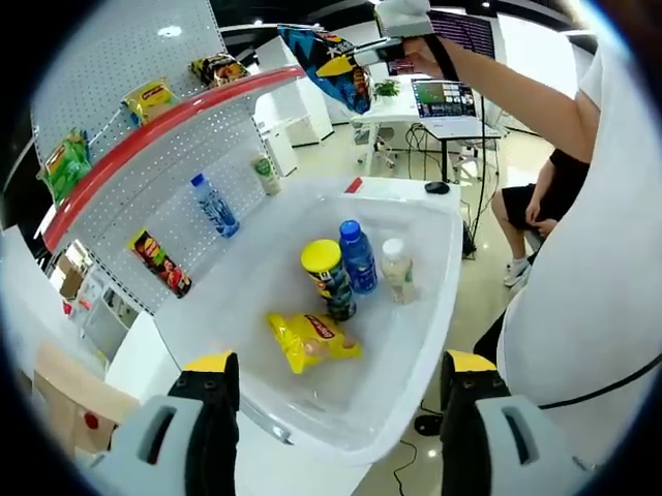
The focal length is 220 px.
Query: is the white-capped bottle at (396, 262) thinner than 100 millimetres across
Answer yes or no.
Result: yes
